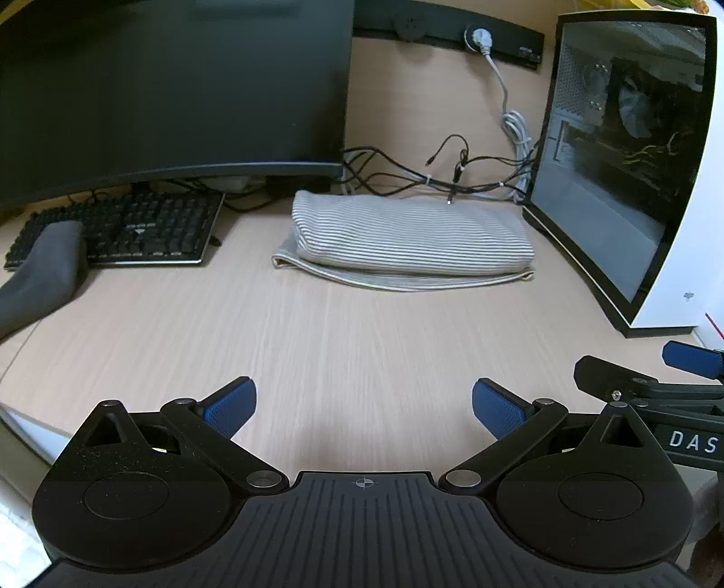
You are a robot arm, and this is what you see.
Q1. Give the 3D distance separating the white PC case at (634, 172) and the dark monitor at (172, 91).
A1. about 60.0 cm

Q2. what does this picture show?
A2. it shows a robot's view of a desk with a folded striped cloth, a monitor, a keyboard and a pc case on it.

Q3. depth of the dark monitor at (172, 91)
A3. about 32.8 cm

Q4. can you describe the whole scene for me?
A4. a light wooden desk has a folded striped cloth lying on it, with a big dark monitor and a black keyboard on the left and a white pc case with a see-through side on the right. black and grey cables run along the back below a power strip. black robot grippers with blue pads reach in from the bottom and the right.

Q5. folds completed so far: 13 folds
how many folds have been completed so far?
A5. 13 folds have been completed so far.

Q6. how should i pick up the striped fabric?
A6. pinch a folded edge and lift gently

